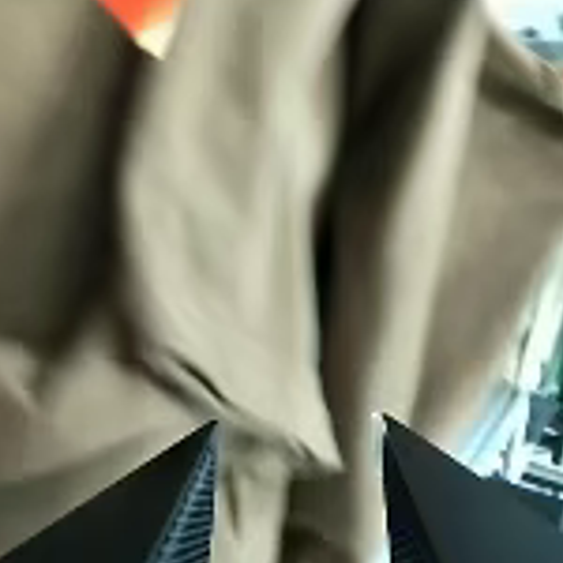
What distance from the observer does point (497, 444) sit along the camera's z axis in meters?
0.74

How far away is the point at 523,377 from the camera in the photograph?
855mm

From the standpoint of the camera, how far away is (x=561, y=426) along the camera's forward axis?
5.446 feet

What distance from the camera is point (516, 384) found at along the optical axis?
83.4 cm

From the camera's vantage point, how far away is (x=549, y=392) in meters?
0.89

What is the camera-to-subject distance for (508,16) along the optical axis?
546 mm

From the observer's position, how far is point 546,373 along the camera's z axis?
87.9 centimetres

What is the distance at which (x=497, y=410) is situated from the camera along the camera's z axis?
780 mm
